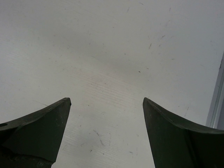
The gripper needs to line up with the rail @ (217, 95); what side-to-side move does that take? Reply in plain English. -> 270 mm to the right, approximately.
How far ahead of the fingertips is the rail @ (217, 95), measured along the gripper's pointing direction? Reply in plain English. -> Approximately 117 mm.
